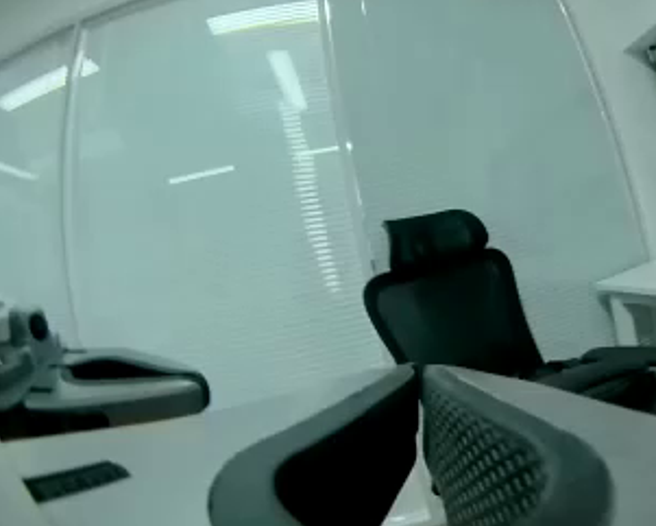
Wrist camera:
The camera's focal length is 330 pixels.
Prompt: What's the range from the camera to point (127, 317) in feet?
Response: ~4.3 ft

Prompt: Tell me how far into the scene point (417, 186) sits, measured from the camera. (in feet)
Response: ~3.9 ft

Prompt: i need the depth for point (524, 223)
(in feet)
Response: ~3.8 ft

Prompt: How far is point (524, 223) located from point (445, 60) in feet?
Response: ~2.6 ft

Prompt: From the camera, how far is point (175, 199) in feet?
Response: ~4.2 ft

